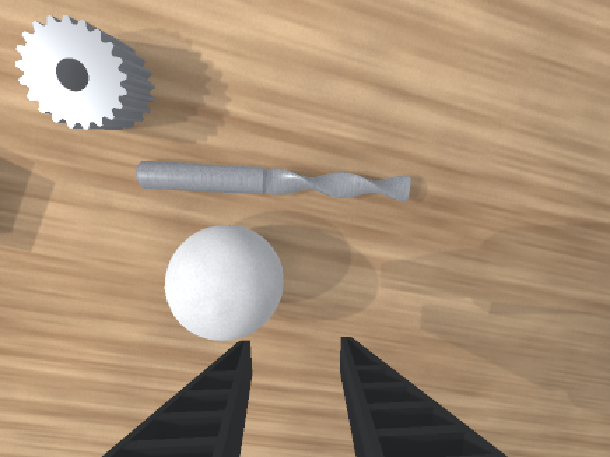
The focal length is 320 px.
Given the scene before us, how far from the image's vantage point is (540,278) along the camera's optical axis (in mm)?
155

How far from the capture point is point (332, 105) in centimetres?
12.7

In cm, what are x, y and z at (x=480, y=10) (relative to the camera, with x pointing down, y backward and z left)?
(-8.1, -12.0, -6.6)

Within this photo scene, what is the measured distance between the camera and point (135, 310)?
0.146 m

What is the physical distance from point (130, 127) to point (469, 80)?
0.133 meters

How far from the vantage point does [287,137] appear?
12.9 centimetres

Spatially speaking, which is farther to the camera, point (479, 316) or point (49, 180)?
point (479, 316)

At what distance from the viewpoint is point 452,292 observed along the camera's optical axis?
15.4 cm

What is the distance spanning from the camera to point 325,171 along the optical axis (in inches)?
5.27

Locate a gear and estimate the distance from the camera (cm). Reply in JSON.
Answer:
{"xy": [66, 76], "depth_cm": 10.2}

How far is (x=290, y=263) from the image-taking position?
145 mm

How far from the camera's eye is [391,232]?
0.471 ft

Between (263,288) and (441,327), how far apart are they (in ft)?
0.336

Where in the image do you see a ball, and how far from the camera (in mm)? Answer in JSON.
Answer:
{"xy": [224, 283], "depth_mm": 101}

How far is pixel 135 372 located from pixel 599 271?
0.765ft

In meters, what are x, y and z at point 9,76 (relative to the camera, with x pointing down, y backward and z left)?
(-0.054, -0.117, 0.105)

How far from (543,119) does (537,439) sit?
184 mm

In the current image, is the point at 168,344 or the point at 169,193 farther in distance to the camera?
the point at 168,344

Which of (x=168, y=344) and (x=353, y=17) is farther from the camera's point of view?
(x=168, y=344)
